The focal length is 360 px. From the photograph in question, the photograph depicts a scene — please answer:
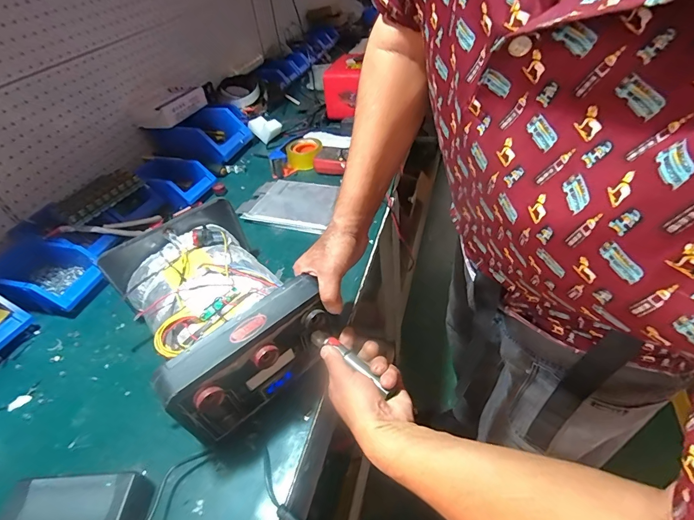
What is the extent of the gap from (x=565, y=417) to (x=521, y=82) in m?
0.469

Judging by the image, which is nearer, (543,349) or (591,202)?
(591,202)

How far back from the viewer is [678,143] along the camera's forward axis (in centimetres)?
13.7

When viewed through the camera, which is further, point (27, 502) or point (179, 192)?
point (179, 192)

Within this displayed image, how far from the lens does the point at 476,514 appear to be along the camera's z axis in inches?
10.43

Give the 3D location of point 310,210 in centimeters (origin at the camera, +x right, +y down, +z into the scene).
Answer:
(-8.2, -11.1, 80.1)

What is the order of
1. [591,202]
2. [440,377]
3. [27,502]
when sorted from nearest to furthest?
[591,202]
[27,502]
[440,377]

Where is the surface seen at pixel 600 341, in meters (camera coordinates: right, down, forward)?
(0.279, 0.090, 0.395)

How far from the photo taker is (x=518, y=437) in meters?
0.573

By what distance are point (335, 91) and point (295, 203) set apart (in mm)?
507

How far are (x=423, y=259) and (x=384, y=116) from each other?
1.366 meters

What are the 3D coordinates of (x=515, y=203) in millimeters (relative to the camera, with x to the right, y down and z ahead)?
(103, -34, 219)

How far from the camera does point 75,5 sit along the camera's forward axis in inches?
32.99

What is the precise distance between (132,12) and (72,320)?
0.842 m

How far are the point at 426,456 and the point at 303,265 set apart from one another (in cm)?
26.5

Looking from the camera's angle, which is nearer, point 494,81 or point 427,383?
point 494,81

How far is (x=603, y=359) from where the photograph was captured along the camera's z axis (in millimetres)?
397

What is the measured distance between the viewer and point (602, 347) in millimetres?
396

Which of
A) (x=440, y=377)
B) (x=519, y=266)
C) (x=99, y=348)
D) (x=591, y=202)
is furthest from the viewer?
(x=440, y=377)

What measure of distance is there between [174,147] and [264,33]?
2.694ft

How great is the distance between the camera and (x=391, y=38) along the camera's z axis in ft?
1.295

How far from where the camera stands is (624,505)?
0.213 metres

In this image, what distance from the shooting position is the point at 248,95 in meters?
1.221
